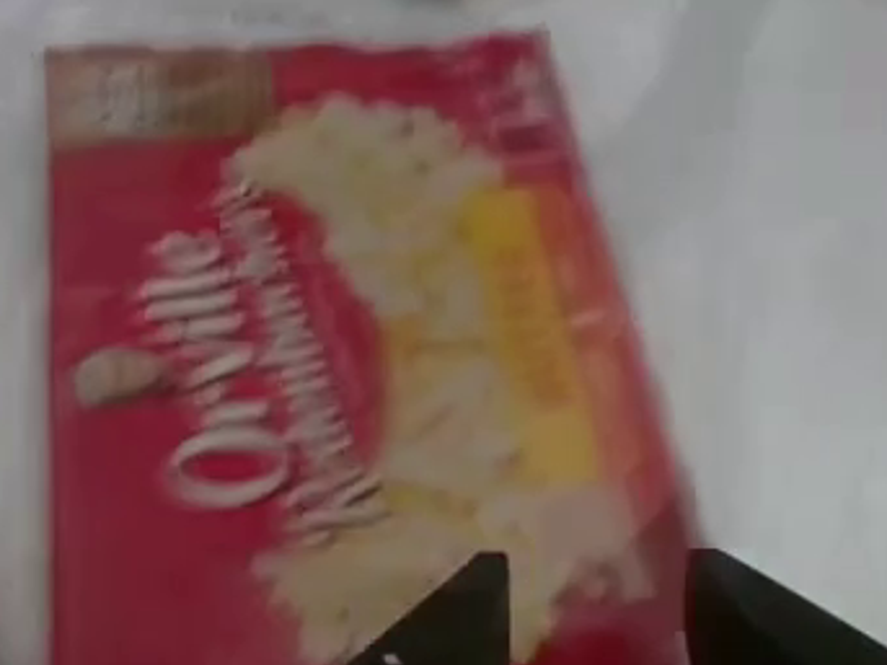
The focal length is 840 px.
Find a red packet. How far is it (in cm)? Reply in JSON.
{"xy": [350, 397], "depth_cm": 14.0}
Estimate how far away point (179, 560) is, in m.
0.124
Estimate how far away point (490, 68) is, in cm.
17.6
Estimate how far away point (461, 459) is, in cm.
13.7
